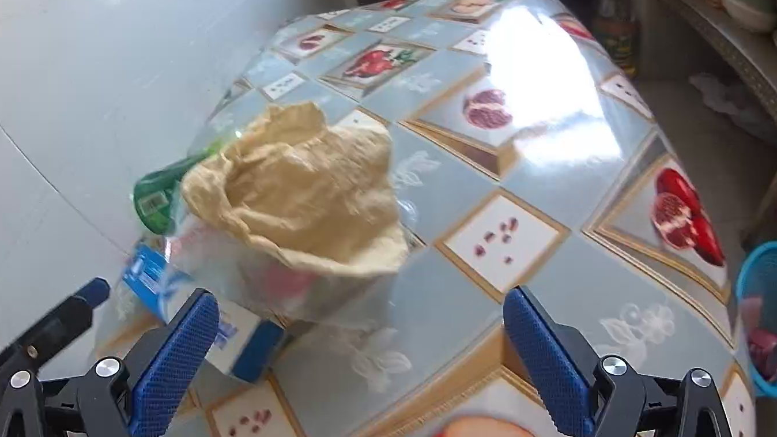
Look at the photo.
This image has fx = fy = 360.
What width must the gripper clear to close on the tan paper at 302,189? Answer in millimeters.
118 mm
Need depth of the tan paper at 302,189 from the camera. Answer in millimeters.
199 mm
